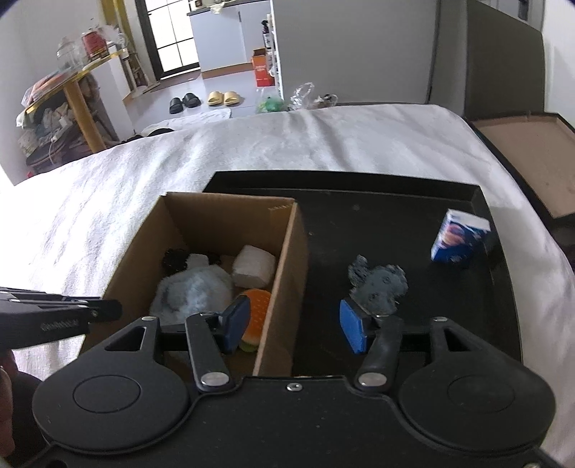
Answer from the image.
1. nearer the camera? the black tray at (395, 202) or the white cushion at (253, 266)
white cushion
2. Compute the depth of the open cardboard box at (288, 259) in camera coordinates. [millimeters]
200
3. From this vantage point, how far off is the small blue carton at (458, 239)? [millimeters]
243
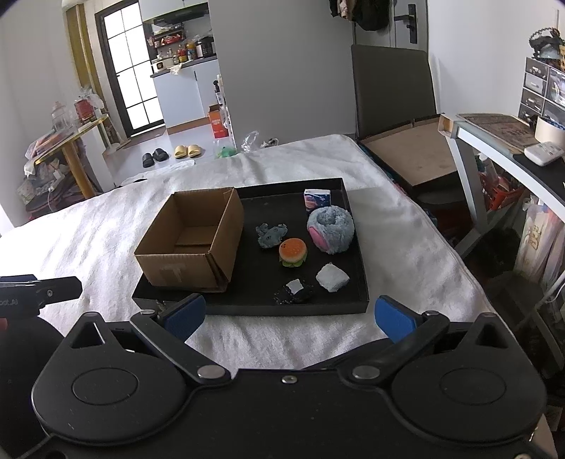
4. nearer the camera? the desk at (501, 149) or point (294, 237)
desk at (501, 149)
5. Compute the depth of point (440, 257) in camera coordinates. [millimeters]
416
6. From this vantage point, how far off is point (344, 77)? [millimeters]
1529
